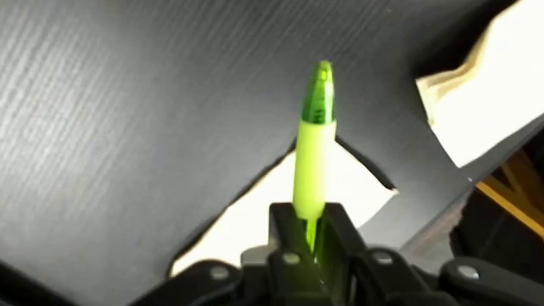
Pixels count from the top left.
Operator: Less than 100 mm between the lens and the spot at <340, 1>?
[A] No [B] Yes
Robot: A
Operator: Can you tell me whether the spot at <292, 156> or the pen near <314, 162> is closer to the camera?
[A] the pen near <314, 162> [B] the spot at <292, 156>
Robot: A
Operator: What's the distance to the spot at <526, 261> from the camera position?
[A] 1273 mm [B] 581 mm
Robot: A
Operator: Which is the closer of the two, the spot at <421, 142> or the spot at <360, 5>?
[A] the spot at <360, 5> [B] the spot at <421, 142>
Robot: A
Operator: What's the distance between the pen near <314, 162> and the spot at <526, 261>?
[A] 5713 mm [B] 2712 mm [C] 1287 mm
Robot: C
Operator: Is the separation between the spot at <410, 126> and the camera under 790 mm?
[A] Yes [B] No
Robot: A
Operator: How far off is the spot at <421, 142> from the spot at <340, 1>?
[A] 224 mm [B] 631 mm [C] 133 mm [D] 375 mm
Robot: C
